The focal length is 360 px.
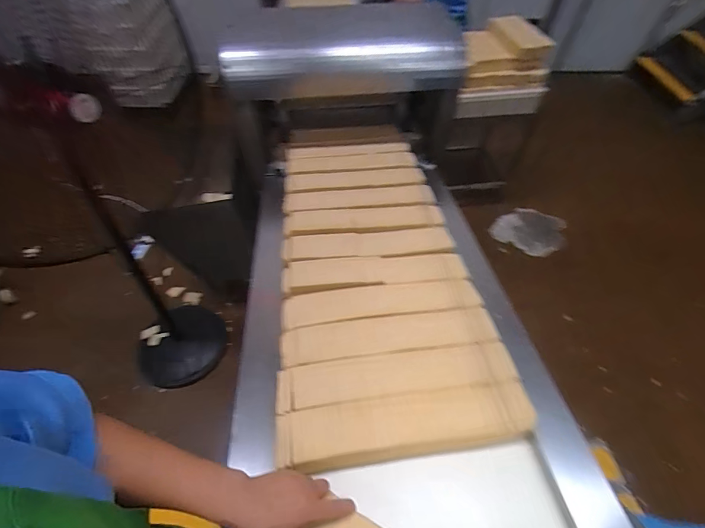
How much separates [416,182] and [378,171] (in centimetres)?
12.3

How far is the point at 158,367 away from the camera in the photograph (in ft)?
5.287

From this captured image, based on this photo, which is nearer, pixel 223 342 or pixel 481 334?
pixel 481 334

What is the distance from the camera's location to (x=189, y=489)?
1.216ft

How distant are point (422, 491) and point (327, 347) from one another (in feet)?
0.869

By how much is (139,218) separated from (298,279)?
0.897 m

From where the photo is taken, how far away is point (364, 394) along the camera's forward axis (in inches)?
22.46

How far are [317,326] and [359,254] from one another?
208mm

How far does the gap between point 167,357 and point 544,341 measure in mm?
1821

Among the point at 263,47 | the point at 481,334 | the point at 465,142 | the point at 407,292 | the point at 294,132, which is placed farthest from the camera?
the point at 465,142

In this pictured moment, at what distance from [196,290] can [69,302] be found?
56.1 centimetres

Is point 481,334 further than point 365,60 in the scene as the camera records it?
No

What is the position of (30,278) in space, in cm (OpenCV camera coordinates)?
(-155.3, 7.0, 172.6)

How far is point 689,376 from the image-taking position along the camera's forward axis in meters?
1.535

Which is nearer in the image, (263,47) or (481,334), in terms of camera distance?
(481,334)

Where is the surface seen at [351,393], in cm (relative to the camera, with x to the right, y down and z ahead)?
(-0.1, 20.7, 57.2)

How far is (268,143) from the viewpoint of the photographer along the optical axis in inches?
54.58

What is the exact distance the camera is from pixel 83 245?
1289 mm

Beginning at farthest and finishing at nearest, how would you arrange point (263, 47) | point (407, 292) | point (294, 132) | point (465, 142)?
1. point (465, 142)
2. point (294, 132)
3. point (263, 47)
4. point (407, 292)

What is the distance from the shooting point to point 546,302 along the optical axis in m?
1.840

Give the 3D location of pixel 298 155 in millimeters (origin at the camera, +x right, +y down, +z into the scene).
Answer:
(-177, -356, 1170)

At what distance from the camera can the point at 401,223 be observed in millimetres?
886

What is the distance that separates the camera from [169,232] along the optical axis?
1.370 metres
